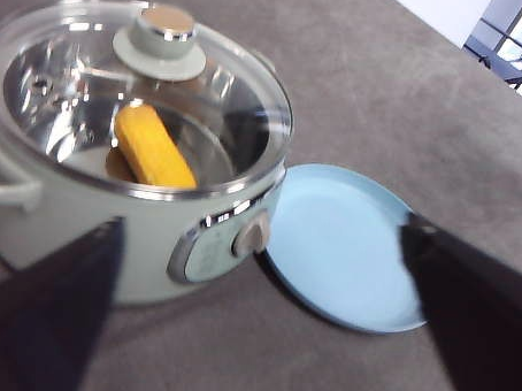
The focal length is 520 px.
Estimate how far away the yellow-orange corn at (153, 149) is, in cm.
44.0
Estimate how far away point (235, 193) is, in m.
0.362
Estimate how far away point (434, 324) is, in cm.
11.5
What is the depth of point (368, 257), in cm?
52.6
